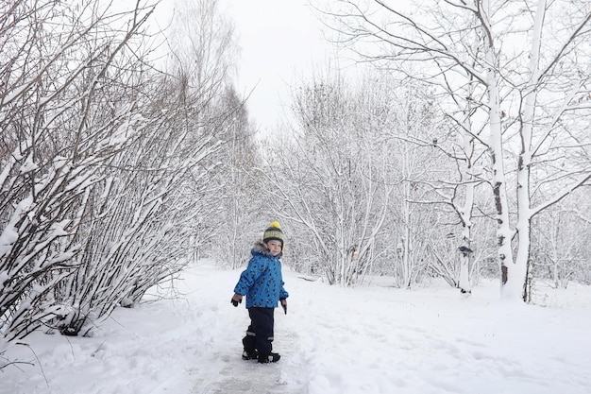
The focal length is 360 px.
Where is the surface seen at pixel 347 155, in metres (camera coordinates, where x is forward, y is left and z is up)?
(10.77, -1.59, 1.26)

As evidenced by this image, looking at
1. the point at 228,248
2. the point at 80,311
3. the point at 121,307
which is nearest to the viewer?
the point at 80,311

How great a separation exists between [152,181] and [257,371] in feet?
7.09

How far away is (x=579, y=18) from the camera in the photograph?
23.3ft

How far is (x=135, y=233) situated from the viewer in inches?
149

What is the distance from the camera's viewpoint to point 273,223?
162 inches

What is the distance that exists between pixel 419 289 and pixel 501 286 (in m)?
5.87

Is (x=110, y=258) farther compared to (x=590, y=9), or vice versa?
(x=590, y=9)

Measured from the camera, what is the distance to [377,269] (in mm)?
19109

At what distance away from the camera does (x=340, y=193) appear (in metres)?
10.7

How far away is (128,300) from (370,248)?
8.10m

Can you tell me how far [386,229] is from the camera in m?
13.7

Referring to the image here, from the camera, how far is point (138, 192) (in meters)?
3.86

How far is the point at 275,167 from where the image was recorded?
12180 millimetres

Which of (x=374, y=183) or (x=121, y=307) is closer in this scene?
(x=121, y=307)

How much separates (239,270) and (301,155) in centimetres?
832

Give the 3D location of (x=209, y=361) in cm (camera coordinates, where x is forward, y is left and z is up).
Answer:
(344, 84, -159)

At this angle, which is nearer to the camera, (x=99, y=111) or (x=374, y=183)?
(x=99, y=111)

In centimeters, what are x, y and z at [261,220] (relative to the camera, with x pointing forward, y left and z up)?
(2094, 203, -139)

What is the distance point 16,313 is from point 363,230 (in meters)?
9.89

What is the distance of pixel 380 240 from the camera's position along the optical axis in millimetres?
14773

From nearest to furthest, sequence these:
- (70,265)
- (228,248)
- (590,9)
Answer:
(70,265), (590,9), (228,248)

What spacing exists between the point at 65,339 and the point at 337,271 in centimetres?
868
